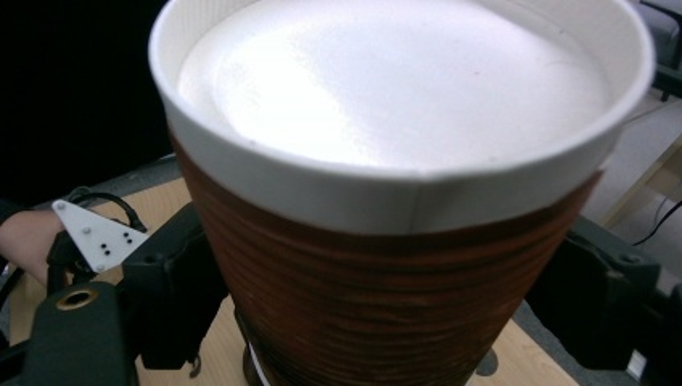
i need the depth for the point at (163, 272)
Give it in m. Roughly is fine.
0.06
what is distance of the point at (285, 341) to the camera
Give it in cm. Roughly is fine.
6
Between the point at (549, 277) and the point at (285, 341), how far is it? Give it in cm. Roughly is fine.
6
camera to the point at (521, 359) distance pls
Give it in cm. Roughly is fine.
48
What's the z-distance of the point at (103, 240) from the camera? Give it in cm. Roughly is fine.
31
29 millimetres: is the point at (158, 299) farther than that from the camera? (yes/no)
yes
